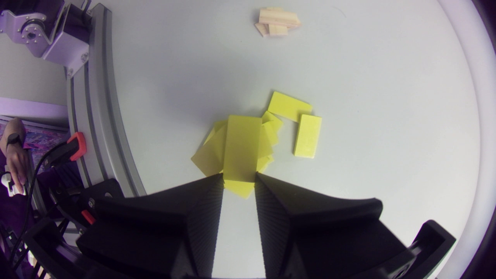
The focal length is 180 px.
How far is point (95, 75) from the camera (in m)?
0.15
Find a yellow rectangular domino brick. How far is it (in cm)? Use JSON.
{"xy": [309, 129], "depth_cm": 16.3}
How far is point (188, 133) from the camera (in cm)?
18.1
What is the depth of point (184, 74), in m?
0.18
